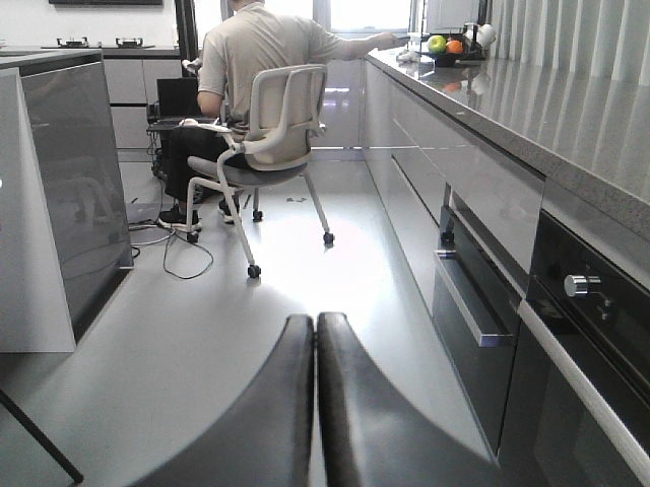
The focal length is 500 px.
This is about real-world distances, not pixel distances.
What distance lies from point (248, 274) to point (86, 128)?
86.6 centimetres

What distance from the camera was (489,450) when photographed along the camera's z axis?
118.1 centimetres

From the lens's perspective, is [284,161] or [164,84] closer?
[284,161]

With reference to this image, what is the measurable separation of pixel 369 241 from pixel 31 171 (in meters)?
1.53

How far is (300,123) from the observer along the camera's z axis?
2119 mm

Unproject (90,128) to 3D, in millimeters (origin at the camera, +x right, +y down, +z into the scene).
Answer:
(-802, -338, 1825)

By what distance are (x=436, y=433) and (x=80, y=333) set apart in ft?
6.32

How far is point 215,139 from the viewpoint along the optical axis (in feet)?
7.02

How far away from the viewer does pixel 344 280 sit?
2139 mm

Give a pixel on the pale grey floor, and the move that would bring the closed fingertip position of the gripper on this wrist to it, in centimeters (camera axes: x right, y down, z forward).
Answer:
(151, 386), offset (-49.1, 47.1, 141.7)

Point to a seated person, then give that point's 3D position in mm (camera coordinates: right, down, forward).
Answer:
(258, 52), at (-207, -642, 1906)

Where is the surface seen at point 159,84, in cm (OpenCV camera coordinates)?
(-91.2, -81.7, 300.3)

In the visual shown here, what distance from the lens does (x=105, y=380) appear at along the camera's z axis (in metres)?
1.57

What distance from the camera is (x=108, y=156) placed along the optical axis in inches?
78.22

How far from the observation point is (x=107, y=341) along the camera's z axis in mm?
1760

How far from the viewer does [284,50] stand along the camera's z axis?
1.92m

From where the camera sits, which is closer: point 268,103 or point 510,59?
point 268,103

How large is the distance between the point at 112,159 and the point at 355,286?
1.11 m
